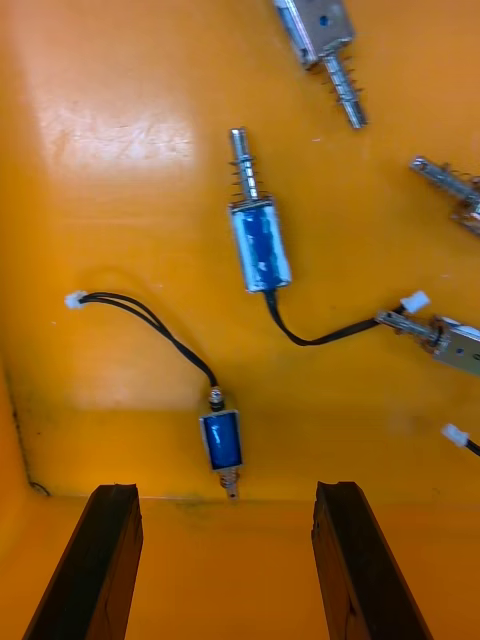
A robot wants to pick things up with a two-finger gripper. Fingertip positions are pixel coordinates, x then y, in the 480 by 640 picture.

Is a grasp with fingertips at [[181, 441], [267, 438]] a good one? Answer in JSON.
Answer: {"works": true}

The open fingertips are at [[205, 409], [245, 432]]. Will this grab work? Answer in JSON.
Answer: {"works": false, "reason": "too_narrow"}

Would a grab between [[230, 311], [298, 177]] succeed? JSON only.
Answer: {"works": true}

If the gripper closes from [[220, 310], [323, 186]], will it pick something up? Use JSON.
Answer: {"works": true}

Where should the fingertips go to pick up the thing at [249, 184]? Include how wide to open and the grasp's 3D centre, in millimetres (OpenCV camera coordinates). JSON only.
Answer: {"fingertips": [[212, 277], [317, 234]], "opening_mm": 41, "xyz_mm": [12, -19, 142]}

